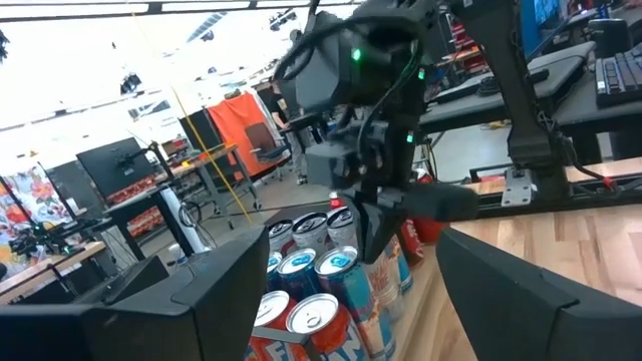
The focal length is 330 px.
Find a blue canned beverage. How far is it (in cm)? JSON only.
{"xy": [339, 270], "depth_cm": 34.5}
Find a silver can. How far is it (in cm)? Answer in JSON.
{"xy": [311, 227], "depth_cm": 43.4}
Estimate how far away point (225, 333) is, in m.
0.071
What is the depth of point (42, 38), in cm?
368.6
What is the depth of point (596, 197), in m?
0.546
